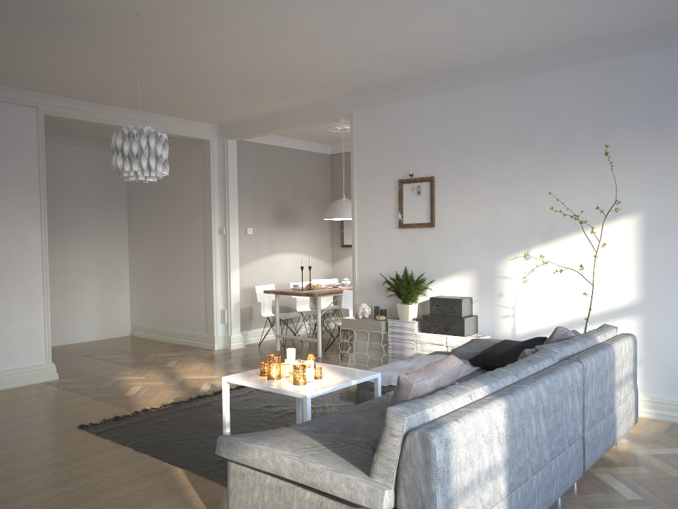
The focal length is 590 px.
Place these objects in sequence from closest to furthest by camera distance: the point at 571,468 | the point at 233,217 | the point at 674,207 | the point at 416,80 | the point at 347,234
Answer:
the point at 571,468
the point at 674,207
the point at 416,80
the point at 233,217
the point at 347,234

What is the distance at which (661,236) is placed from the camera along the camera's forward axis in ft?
13.9

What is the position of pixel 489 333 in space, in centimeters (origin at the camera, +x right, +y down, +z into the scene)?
(131, 60, 511)

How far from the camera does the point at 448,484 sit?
196 cm

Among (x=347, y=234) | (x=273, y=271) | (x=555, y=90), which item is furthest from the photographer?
(x=347, y=234)

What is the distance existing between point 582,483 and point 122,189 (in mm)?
7313

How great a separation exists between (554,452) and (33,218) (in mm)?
5110

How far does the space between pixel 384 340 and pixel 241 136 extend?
10.2ft

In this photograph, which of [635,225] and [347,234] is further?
[347,234]

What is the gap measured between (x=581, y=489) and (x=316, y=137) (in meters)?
6.10

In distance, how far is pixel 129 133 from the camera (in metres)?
3.74

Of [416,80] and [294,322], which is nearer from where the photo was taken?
[416,80]

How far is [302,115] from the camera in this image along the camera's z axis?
6.39 m

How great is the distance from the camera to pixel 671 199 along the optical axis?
4177mm

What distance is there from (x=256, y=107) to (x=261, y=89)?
72 cm

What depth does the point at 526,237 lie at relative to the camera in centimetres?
487

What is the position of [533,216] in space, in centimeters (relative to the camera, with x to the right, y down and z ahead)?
(160, -39, 482)

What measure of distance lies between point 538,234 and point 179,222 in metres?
4.79

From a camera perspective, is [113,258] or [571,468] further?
[113,258]

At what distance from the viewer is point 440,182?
17.6 ft

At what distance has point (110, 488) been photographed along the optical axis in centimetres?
319

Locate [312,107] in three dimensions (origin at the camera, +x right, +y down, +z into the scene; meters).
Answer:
(-0.28, -1.66, 6.24)

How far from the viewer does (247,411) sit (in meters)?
4.60
